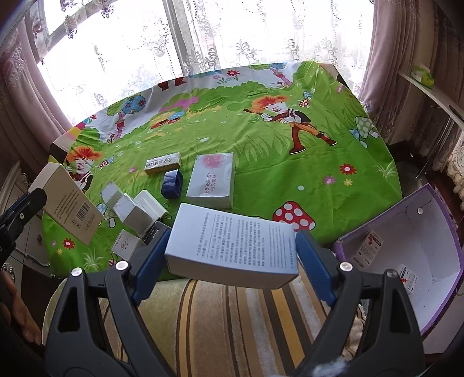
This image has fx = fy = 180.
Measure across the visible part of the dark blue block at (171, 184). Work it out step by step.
True span ≈ 5.3 cm
Edge pixels: (170, 199), (174, 169)
Span in the image = √((174 − 170)² + (199 − 169)²) = 30 px
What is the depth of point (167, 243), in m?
0.10
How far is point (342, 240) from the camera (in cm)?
20.3
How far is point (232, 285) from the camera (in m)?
0.11
